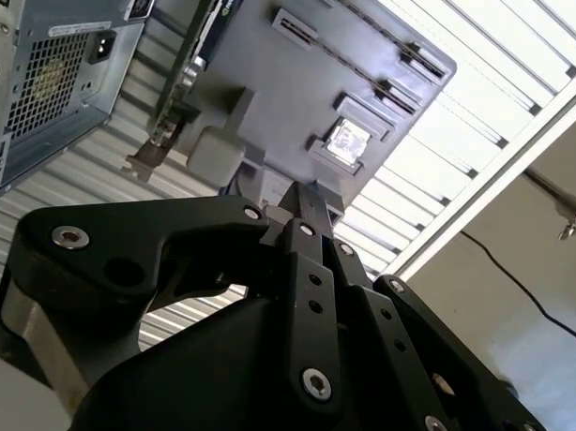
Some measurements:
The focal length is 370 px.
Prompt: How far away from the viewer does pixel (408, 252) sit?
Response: 436 mm.

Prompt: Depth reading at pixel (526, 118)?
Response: 352 mm.

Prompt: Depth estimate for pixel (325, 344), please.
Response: 72 mm.

